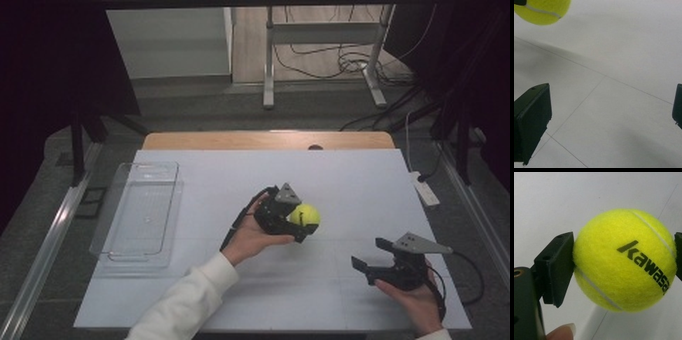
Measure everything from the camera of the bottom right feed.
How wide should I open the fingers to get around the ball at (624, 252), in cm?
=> 5.3 cm
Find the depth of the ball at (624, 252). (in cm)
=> 6.6 cm
